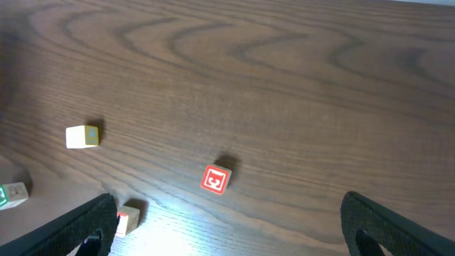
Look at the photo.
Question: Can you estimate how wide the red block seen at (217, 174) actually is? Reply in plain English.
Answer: Edge to edge, the red block seen at (217, 174) spans 1.2 in.

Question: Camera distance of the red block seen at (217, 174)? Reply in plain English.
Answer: From the look of it, the red block seen at (217, 174) is 11.6 in from the camera.

